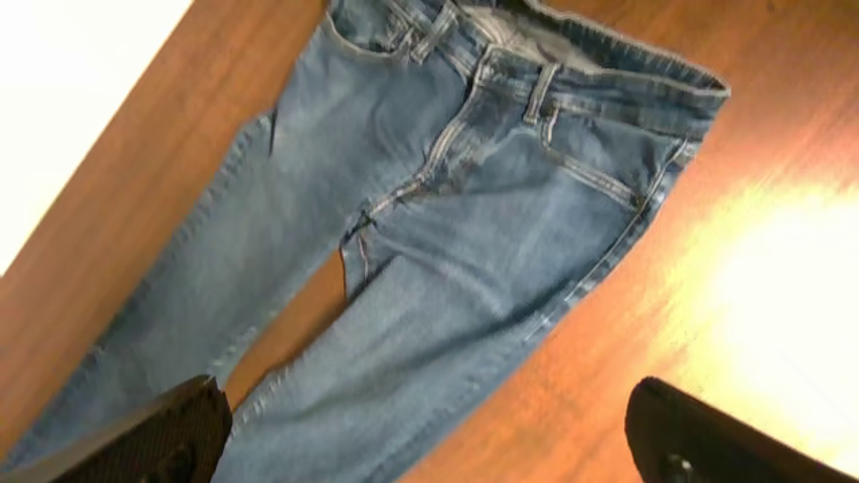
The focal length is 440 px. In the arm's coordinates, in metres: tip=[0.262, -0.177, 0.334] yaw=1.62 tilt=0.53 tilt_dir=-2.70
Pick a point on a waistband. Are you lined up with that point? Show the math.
Waistband: at (636, 86)
Spot straight below the gripper: (503, 294)
Error right in the image ~ 0.116 m
Error up in the image ~ 0.182 m
Image right, in the arm's axes = (cos(yaw), sin(yaw)) = (cos(1.62), sin(1.62)) = (-0.049, 0.999)
Image up, in the arm's axes = (-sin(yaw), cos(yaw)) = (-0.999, -0.049)
Move = error right * image right + error up * image up = 0.116 * (-0.049, 0.999) + 0.182 * (-0.999, -0.049) = (-0.188, 0.107) m
New position = tip + move = (0.262, -0.177) + (-0.188, 0.107) = (0.074, -0.070) m
Length of the move = sqrt((-0.188)**2 + 0.107**2) = 0.216 m
Lined up (within 0.02 m)? 0.216 >= 0.02, so no
